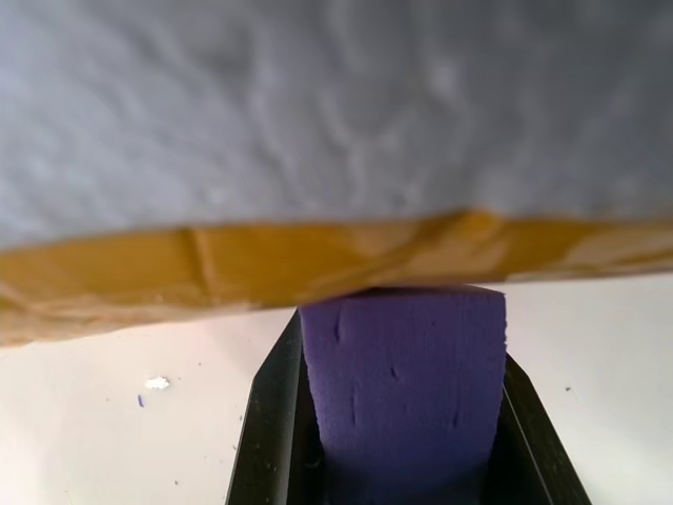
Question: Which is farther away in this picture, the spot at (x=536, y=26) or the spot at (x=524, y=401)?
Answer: spot at (x=524, y=401)

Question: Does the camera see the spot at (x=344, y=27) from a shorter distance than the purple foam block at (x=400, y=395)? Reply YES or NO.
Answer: YES

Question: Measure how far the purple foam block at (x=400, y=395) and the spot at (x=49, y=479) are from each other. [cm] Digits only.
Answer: 20.5

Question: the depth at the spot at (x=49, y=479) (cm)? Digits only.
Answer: 18.7

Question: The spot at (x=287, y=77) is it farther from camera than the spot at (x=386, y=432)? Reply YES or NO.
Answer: NO

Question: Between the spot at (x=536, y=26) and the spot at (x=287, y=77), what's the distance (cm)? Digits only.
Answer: 2.4

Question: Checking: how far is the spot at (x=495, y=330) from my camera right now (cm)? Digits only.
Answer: 5.8

